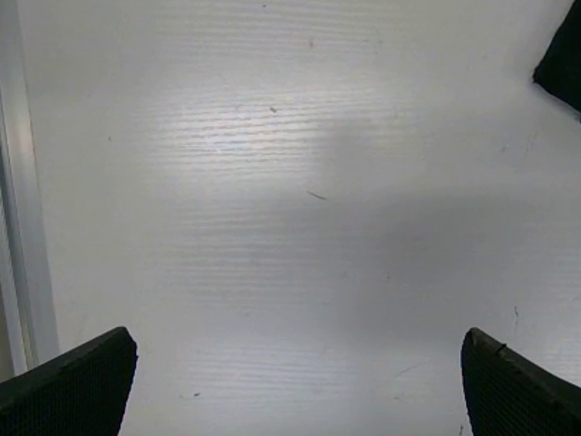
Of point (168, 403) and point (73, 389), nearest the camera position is point (73, 389).
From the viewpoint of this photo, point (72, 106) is 14.1 inches away.
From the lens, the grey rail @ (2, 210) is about 14.7 inches away.
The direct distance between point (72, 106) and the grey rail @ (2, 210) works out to 3.3 inches.
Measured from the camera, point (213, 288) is 14.4 inches away.
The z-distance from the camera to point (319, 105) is 13.6 inches.
